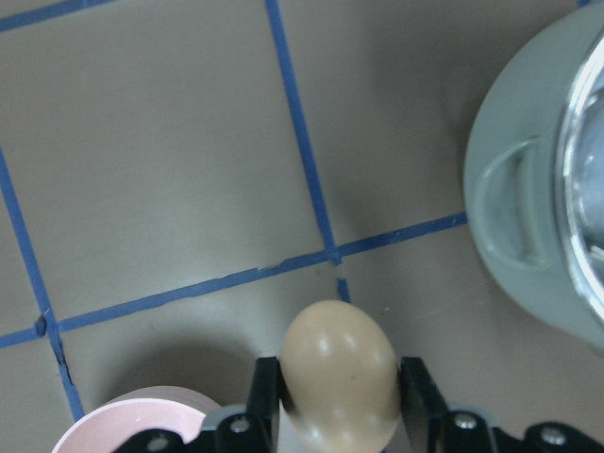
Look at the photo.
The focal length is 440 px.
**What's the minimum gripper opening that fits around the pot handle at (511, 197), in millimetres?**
Around 37 mm, I'd say.

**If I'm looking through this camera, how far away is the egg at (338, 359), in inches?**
It's 5.7 in away.

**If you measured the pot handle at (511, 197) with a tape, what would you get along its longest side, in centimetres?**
Estimated 6.4 cm.

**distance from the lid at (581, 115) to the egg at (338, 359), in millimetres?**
Roughly 186 mm in a straight line.

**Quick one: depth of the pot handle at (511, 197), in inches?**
10.0 in from the camera.

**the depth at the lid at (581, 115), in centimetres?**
About 22.6 cm from the camera.

